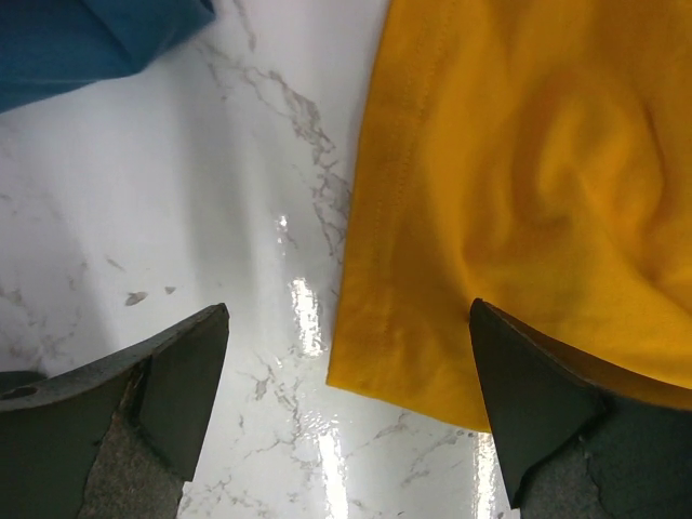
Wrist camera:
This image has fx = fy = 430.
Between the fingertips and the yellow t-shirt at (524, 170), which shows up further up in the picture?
the yellow t-shirt at (524, 170)

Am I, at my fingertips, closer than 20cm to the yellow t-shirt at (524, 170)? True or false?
true

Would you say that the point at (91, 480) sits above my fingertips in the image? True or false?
false

